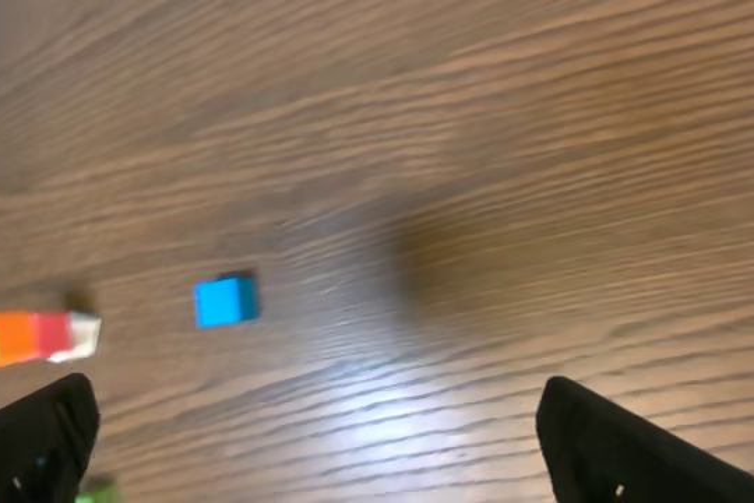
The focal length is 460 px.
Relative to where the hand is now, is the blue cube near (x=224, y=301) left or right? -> Left.
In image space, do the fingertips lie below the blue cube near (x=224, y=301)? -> Yes.
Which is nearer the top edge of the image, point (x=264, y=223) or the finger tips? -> Point (x=264, y=223).
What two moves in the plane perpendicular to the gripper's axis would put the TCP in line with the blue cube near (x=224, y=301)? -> 5.6 centimetres to the left, 7.4 centimetres down.
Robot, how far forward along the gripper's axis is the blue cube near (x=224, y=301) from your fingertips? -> 14.6 centimetres.
